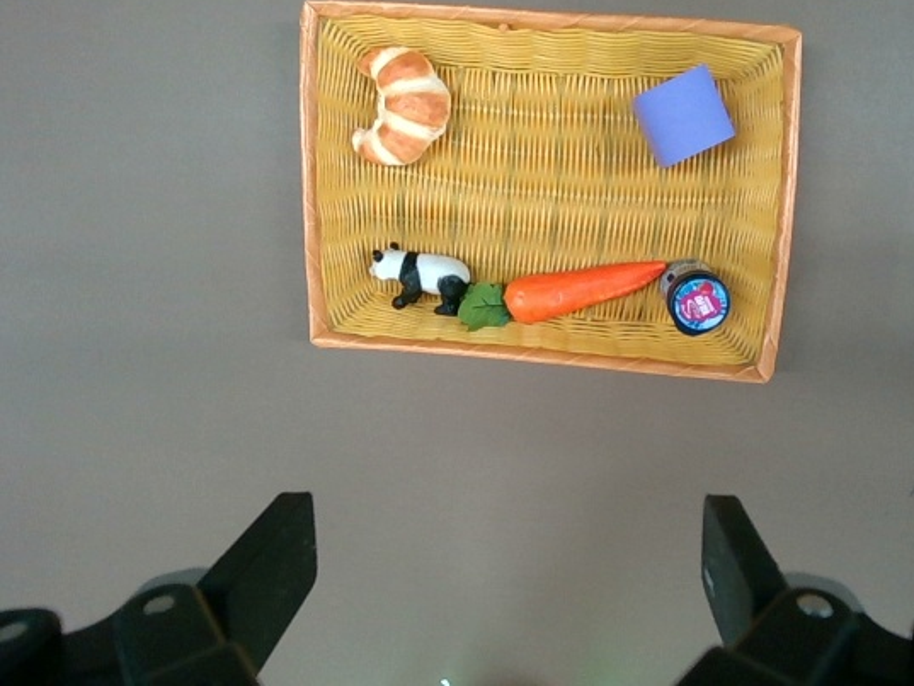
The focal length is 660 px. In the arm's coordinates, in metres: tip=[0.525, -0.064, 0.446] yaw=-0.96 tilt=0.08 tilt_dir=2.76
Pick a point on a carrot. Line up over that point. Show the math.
Carrot: pixel (535, 298)
Where the gripper would land: (568, 293)
Offset right in the picture ≈ -0.029 m
Offset up in the picture ≈ -0.004 m
Picture right, in the arm's axes = (cos(yaw), sin(yaw)) = (cos(-0.96), sin(-0.96)) = (0.574, -0.819)
Picture up, in the arm's axes = (-sin(yaw), cos(yaw)) = (0.819, 0.574)
Move = offset right × picture right + offset up × picture up = -0.029 × (0.574, -0.819) + (-0.004) × (0.819, 0.574) = (-0.020, 0.021) m
New position = tip + move = (0.525, -0.064) + (-0.020, 0.021) = (0.505, -0.043) m
Length of the move = √((-0.020)² + 0.021²) = 0.029 m
Lined up already (within 0.02 m)? 0.029 ≥ 0.02, so no
